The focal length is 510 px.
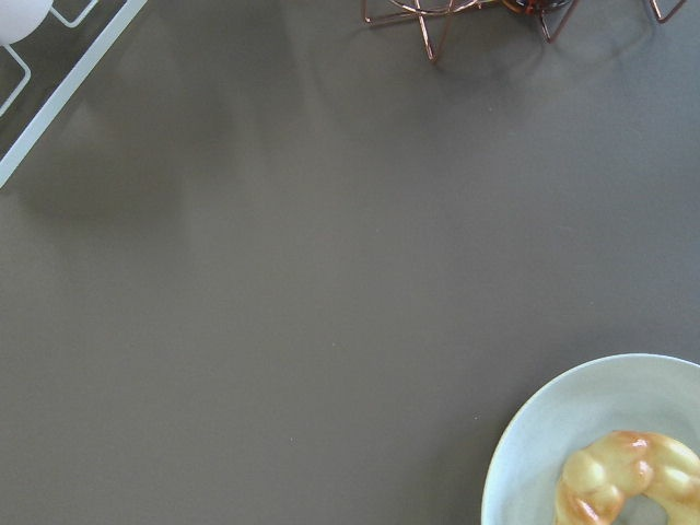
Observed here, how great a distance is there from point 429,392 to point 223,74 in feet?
0.909

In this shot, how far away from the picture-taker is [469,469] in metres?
0.321

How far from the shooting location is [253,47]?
39.2 centimetres

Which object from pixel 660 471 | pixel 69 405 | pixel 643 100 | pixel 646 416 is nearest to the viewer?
pixel 660 471

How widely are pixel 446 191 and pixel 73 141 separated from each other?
0.277m

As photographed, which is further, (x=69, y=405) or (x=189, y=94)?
(x=189, y=94)

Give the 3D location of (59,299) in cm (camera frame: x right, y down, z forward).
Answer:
(-20.2, 2.3, 35.2)

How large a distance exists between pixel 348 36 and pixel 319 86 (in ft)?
0.159

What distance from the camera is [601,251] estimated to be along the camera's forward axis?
350 millimetres

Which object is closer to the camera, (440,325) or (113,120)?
(440,325)

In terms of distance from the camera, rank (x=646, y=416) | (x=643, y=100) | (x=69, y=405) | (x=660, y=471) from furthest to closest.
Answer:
1. (x=643, y=100)
2. (x=69, y=405)
3. (x=646, y=416)
4. (x=660, y=471)

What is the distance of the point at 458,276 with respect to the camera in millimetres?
346

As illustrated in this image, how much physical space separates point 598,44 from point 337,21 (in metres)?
0.202

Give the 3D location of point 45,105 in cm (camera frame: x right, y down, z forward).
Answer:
(-22.9, -12.0, 38.1)

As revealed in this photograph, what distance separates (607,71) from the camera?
385 mm

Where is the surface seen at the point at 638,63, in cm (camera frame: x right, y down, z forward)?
(21.9, -15.4, 38.6)

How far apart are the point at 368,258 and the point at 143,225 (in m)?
0.160

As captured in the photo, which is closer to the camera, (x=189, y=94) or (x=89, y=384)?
(x=89, y=384)

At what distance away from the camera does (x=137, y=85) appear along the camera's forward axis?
38.6 cm

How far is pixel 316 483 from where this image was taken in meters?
0.319

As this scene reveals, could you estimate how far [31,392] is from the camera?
0.340 meters

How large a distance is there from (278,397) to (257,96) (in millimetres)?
220

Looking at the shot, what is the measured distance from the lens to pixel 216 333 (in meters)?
0.340
